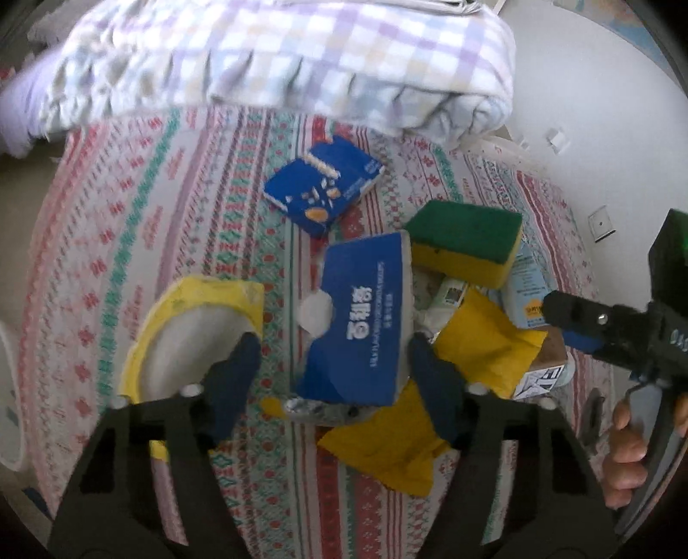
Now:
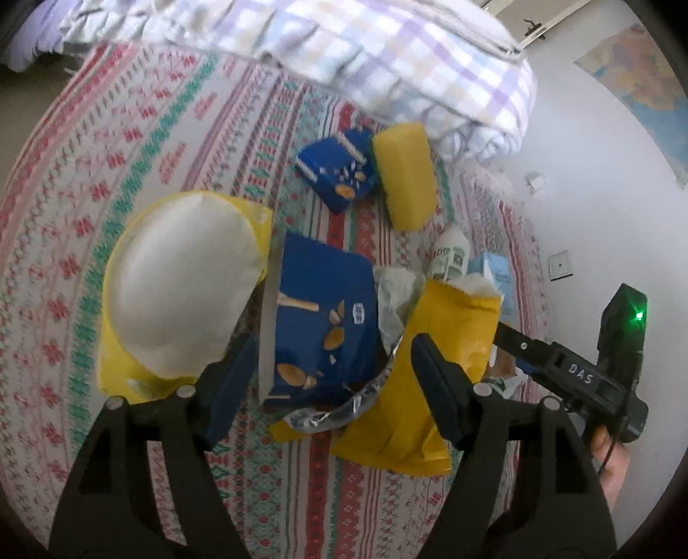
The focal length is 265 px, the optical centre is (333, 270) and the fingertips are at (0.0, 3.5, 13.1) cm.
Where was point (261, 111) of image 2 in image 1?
[228, 152]
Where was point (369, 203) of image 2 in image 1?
[356, 214]
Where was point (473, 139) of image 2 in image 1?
[457, 113]
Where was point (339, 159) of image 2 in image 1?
[307, 181]
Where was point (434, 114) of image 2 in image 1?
[406, 98]
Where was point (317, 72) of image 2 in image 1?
[267, 97]
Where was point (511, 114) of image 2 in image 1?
[487, 72]
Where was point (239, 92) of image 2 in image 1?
[205, 140]
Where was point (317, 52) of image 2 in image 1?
[261, 77]
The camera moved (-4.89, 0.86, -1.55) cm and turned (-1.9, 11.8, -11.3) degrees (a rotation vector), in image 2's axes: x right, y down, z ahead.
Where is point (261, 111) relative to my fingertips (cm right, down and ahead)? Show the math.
In image 1: (228, 152)
Lens distortion: large, but it mostly cancels out here
Corrected for the turn = (228, 152) rotated by (1.9, -11.8, 11.3) degrees = (187, 102)
Disparity in x = 187 − 261 = -74 px
Pixels from centre = 187 − 333 = -146 px
Depth = (focal length × move right − pixels from centre × move ahead) / disparity = (265 × (-4.89) − (-146) × (-1.55)) / (-74) = (-1295.85 − 226.3) / (-74) = -1522.15 / (-74) = 20.6 cm
Right of the camera ≈ -6.7 cm
Down from the camera ≈ -14.7 cm
Offset = (right, down, depth) − fingertips = (-6.7, -14.7, 20.6) − (0.0, 3.5, 13.1) = (-6.7, -18.2, 7.5) cm
If I closed now, would that point be between the fingertips? no
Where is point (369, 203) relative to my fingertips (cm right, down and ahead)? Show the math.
In image 1: (356, 214)
Lens distortion: small
Corrected for the turn = (356, 214) rotated by (1.9, -11.8, 11.3) degrees = (313, 205)
Disparity in x = 313 − 369 = -56 px
Pixels from centre = 313 − 333 = -20 px
Depth = (focal length × move right − pixels from centre × move ahead) / disparity = (265 × (-4.89) − (-20) × (-1.55)) / (-56) = (-1295.85 − 31) / (-56) = -1326.85 / (-56) = 23.7 cm
Right of the camera ≈ 3.4 cm
Down from the camera ≈ -6.2 cm
Offset = (right, down, depth) − fingertips = (3.4, -6.2, 23.7) − (0.0, 3.5, 13.1) = (3.4, -9.7, 10.6) cm
If I closed now, would that point be between the fingertips? no
